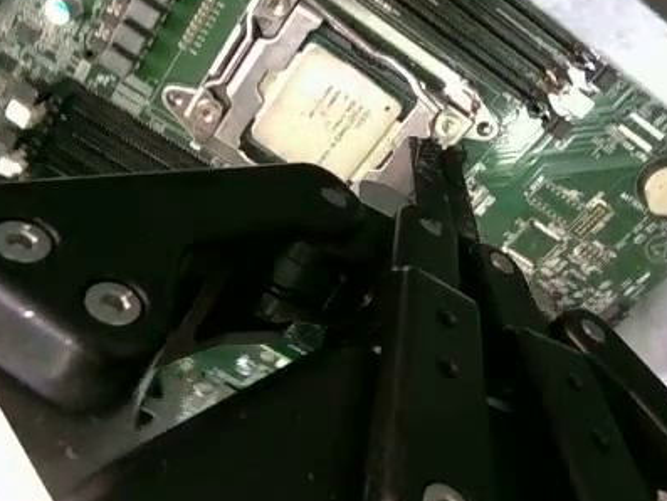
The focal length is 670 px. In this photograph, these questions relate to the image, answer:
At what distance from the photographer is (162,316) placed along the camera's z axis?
75 mm

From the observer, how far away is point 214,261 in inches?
3.68

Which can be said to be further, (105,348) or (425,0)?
(425,0)

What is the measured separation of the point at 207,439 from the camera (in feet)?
0.22

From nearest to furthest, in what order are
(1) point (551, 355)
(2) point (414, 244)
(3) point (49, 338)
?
(3) point (49, 338), (1) point (551, 355), (2) point (414, 244)

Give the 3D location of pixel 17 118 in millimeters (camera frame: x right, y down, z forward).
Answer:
(-91, -38, 194)

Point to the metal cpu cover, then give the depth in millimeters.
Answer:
(249,56), 184 millimeters

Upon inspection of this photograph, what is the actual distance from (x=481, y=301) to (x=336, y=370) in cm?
4.3

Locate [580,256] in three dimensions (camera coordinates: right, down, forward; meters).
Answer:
(0.076, 0.002, 0.202)

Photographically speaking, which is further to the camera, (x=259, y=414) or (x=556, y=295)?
(x=556, y=295)

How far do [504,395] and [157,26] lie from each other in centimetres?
13.9

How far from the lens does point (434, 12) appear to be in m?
0.17

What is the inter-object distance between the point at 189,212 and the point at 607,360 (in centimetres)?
7.1

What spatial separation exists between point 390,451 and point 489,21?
0.13m

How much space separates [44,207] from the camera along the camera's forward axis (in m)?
0.08

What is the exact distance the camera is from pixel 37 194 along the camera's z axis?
0.08 m

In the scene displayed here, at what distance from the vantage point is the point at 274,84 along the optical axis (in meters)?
0.19

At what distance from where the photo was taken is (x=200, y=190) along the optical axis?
0.10 meters
